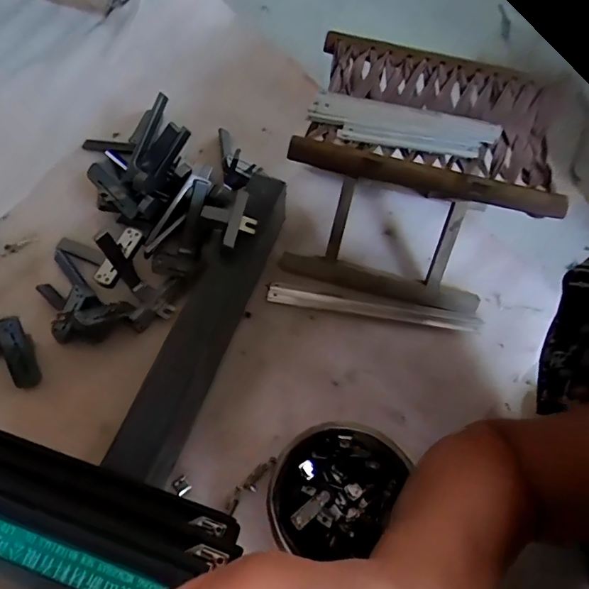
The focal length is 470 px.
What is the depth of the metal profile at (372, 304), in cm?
73.5
